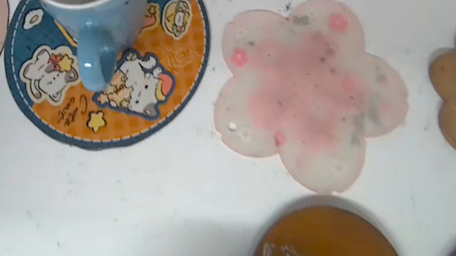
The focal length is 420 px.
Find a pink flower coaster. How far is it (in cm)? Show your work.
Pixel: (310, 97)
Opposite edges: (222, 43), (391, 129)
Size in the image = √((391 − 222)² + (129 − 43)²) = 190 px
True size ≈ 14.9 cm
Depth = focal length × true size / size in the image = 420 × 14.9 / 190 = 32.9 cm
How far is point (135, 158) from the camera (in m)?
0.334
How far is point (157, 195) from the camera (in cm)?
32.4
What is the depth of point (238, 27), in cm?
36.5
